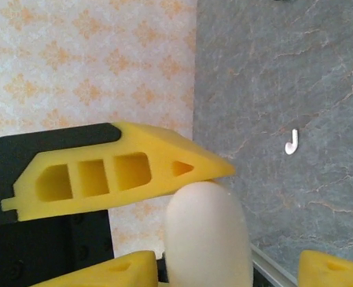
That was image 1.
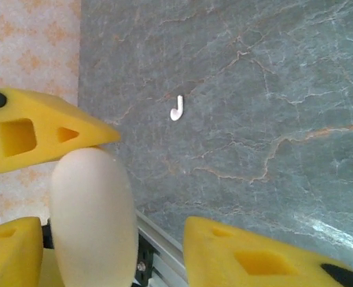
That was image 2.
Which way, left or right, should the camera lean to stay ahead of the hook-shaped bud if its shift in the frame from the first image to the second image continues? left
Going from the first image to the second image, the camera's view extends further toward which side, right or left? right
